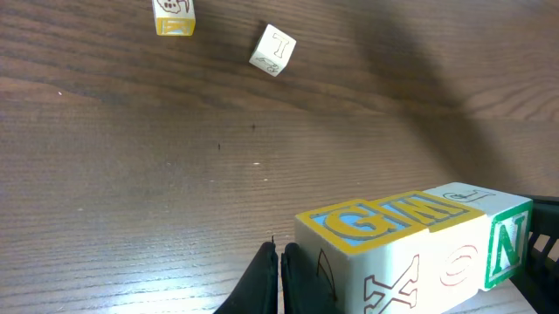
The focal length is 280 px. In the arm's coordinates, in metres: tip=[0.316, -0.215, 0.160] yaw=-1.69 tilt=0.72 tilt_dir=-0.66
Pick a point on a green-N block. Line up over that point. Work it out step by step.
Green-N block: at (507, 208)
Where the gripper would land: (201, 220)
Error right in the picture ≈ 0.076 m
Error up in the picture ≈ 0.017 m
Picture right, in the arm's axes = (cos(yaw), sin(yaw)) = (cos(-1.69), sin(-1.69)) = (-0.119, -0.993)
Picture up, in the arm's axes = (-sin(yaw), cos(yaw)) = (0.993, -0.119)
Move = error right × picture right + error up × picture up = 0.076 × (-0.119, -0.993) + 0.017 × (0.993, -0.119) = (0.008, -0.077) m
Target = tip + move = (0.316, -0.215) + (0.008, -0.077) = (0.324, -0.292) m
Length of the move = √(0.008² + (-0.077)²) = 0.077 m
Lined up already (within 0.02 m)? 0.077 ≥ 0.02, so no
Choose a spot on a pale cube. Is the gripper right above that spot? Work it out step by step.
Pale cube: at (272, 52)
Where the gripper would land: (201, 220)
Error right in the picture ≈ 0.050 m
Error up in the picture ≈ 0.149 m
Picture right, in the arm's axes = (cos(yaw), sin(yaw)) = (cos(-1.69), sin(-1.69)) = (-0.119, -0.993)
Picture up, in the arm's axes = (-sin(yaw), cos(yaw)) = (0.993, -0.119)
Move = error right × picture right + error up × picture up = 0.050 × (-0.119, -0.993) + 0.149 × (0.993, -0.119) = (0.142, -0.067) m
Target = tip + move = (0.316, -0.215) + (0.142, -0.067) = (0.458, -0.282) m
Length of the move = √(0.142² + (-0.067)²) = 0.157 m
Lined up (within 0.02 m)? 0.157 ≥ 0.02, so no
